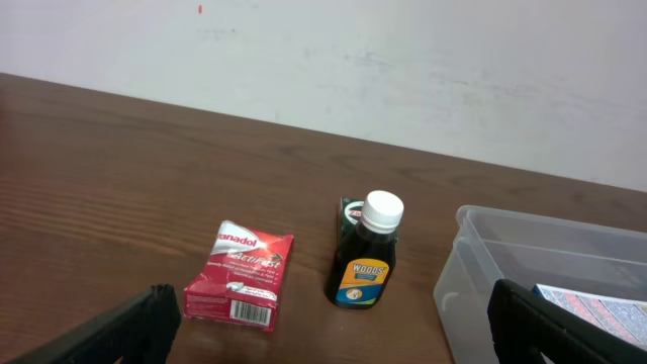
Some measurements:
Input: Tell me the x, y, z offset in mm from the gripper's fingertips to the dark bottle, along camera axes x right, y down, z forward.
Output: (32, 22, 163)
